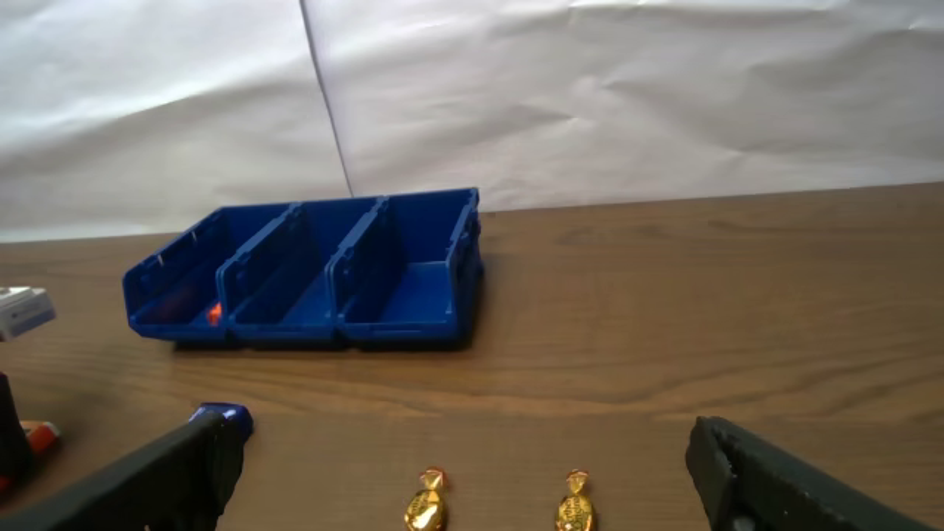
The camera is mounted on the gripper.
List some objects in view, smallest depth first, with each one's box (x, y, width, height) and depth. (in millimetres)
1. blue plastic bin: [221, 198, 160, 143]; 456 mm
2. blue plastic bin: [122, 204, 167, 137]; 458 mm
3. blue plastic bin: [332, 189, 150, 153]; 508 mm

